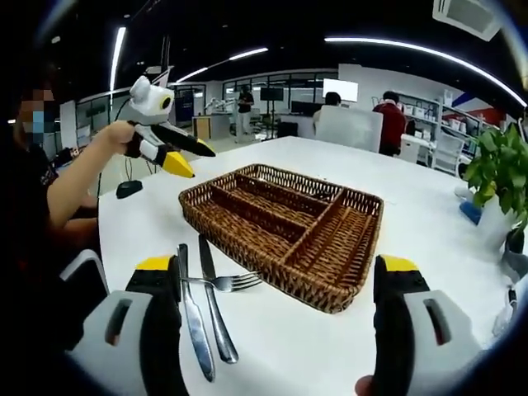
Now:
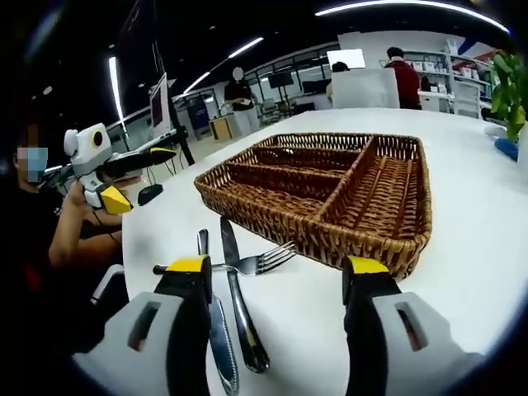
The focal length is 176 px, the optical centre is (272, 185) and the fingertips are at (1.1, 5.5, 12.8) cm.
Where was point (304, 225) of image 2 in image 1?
[272, 263]
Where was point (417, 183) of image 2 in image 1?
[369, 238]
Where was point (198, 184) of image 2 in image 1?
[182, 200]
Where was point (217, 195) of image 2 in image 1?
[200, 217]
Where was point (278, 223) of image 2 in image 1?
[251, 254]
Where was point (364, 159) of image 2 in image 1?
[329, 211]
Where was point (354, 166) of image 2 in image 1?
[319, 218]
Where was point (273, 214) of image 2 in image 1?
[249, 249]
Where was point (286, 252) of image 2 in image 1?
[255, 278]
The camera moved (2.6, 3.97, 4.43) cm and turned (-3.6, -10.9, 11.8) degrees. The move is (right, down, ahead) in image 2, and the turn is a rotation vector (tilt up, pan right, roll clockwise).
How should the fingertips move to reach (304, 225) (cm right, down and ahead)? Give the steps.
In image 1: (272, 263)
Lens distortion: too large to triangulate
Depth by eye: about 14.6 cm
Right of the camera: about 2.8 cm
Down from the camera: about 3.4 cm
From the fingertips = (right, down, depth) - fingertips = (2.8, 3.4, 14.6) - (1.1, 5.5, 12.8) = (1.7, -2.1, 1.8) cm
Between the fingers? no
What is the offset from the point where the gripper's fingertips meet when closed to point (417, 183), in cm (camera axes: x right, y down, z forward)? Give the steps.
In image 1: (369, 238)
Lens distortion: too large to triangulate
Depth by eye: about 18.3 cm
Right of the camera: about 20.3 cm
Down from the camera: about -0.3 cm
From the fingertips = (right, down, depth) - fingertips = (20.3, -0.3, 18.3) - (1.1, 5.5, 12.8) = (19.2, -5.8, 5.5) cm
Between the fingers? no
